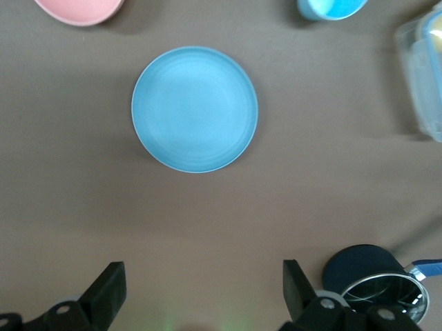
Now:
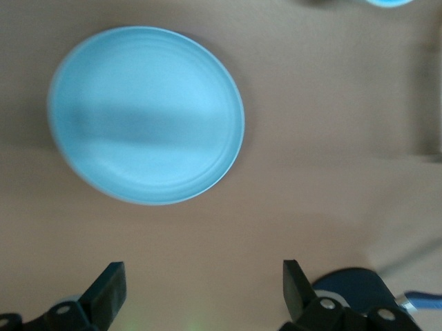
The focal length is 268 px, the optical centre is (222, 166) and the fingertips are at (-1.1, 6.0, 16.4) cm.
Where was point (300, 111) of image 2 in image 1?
[299, 101]
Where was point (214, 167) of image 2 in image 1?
[237, 145]
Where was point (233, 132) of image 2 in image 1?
[251, 117]
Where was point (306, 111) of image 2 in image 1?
[304, 101]
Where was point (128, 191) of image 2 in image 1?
[177, 163]
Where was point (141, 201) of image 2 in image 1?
[186, 170]
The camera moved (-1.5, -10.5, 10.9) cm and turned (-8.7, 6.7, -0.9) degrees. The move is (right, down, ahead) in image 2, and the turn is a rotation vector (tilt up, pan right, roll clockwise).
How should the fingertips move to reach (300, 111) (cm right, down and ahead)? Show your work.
Match in image 1: (299, 101)
Lens distortion: small
Without the rotation = (299, 101) rotated by (8.7, -6.7, 0.9) degrees = (270, 59)
Shift in y = 59 - 111 = -52 px
Pixels from centre = 59 - 166 = -107 px
Depth = (focal length · move down - pixels from centre · move ahead) / shift = (268 · (-10.5) - (-107) · 10.9) / (-52) = (-2814 - (-1166.3)) / (-52) = -1647.7 / (-52) = 31.7 cm
Right of the camera = (x - centre x) · depth / focal length = (300 - 222) · 31.7 / 268 = 9.2 cm
Down from the camera = (y - centre y) · depth / focal length = (111 - 166) · 31.7 / 268 = -6.5 cm
From the fingertips = (right, down, depth) - fingertips = (9.2, -6.5, 31.7) - (-1.1, 6.0, 16.4) = (10.3, -12.5, 15.3) cm
Would the fingertips close on that exact spot? no
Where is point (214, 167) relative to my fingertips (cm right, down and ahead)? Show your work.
Match in image 1: (237, 145)
Lens distortion: small
Without the rotation = (237, 145) rotated by (8.7, -6.7, 0.9) degrees = (206, 103)
Shift in y = 103 - 167 = -64 px
Pixels from centre = 103 - 166 = -63 px
Depth = (focal length · move down - pixels from centre · move ahead) / shift = (268 · (-10.5) - (-63) · 10.9) / (-64) = (-2814 - (-686.7)) / (-64) = -2127.3 / (-64) = 33.2 cm
Right of the camera = (x - centre x) · depth / focal length = (214 - 222) · 33.2 / 268 = -1.0 cm
Down from the camera = (y - centre y) · depth / focal length = (167 - 166) · 33.2 / 268 = 0.1 cm
From the fingertips = (right, down, depth) - fingertips = (-1.0, 0.1, 33.2) - (-1.1, 6.0, 16.4) = (0.1, -5.9, 16.8) cm
Would the fingertips close on that exact spot? no
